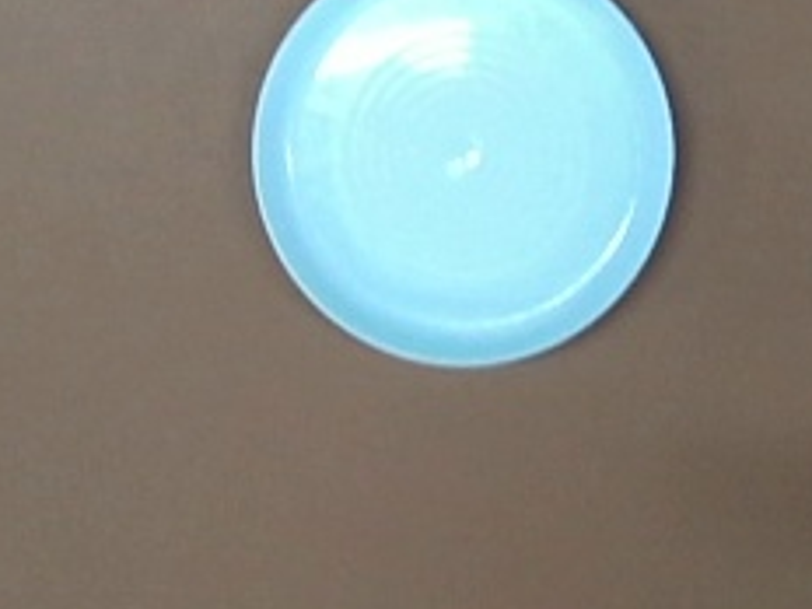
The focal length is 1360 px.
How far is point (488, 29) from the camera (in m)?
0.600
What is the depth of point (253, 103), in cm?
62.0
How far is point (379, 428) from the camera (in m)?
0.628
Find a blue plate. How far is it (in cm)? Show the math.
Position in the image: (460, 152)
Edges: (250, 154), (673, 154)
Size in the image = 673 - 250 = 423 px
True size ≈ 18.7 cm
Depth = focal length * true size / size in the image = 1360 * 18.7 / 423 = 60.1 cm
